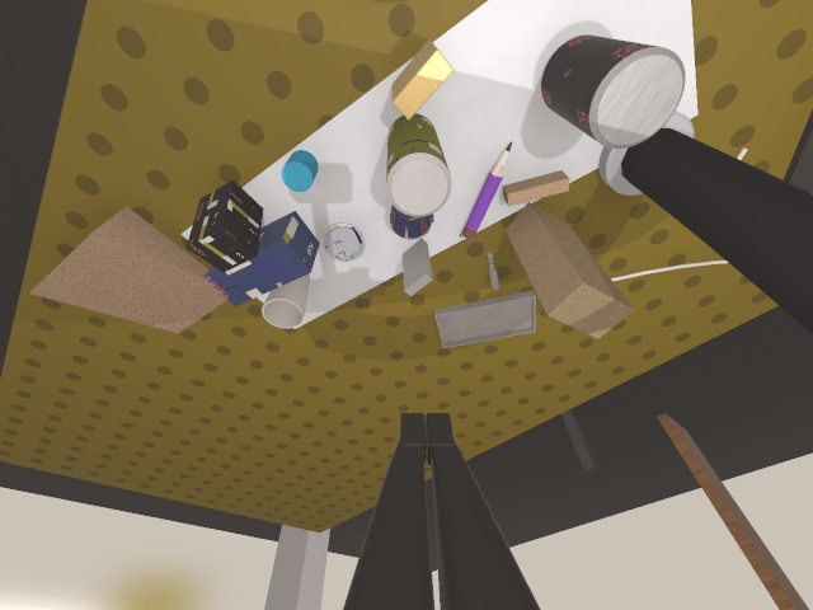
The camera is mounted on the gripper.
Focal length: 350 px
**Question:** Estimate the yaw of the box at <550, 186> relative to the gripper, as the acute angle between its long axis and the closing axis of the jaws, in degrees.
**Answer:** 16

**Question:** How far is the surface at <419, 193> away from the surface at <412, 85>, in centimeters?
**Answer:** 8

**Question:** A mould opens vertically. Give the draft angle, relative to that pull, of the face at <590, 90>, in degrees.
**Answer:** 1

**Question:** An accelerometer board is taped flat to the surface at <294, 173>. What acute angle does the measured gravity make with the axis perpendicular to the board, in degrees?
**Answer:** 0

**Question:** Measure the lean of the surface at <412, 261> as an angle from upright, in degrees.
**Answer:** 0

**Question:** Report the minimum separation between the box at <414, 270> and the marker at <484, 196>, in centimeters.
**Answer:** 5

